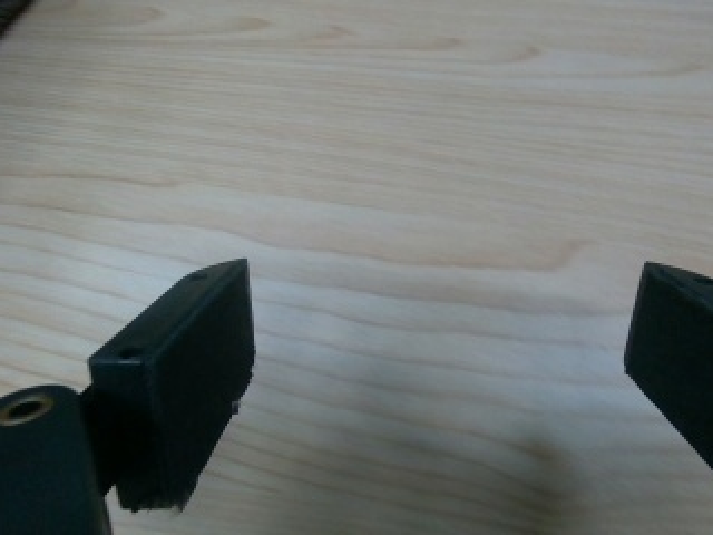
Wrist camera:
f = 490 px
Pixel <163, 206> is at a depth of 162 mm.
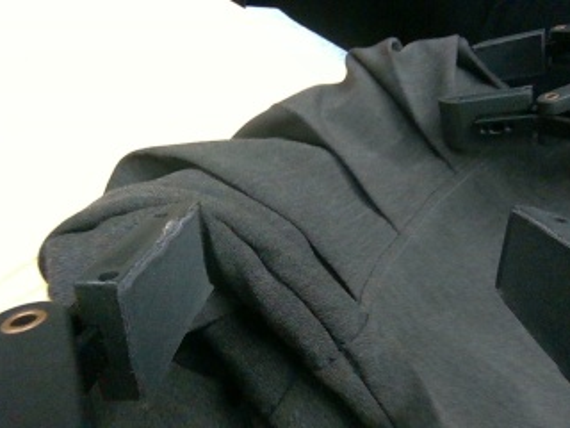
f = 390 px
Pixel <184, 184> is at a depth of 125 mm.
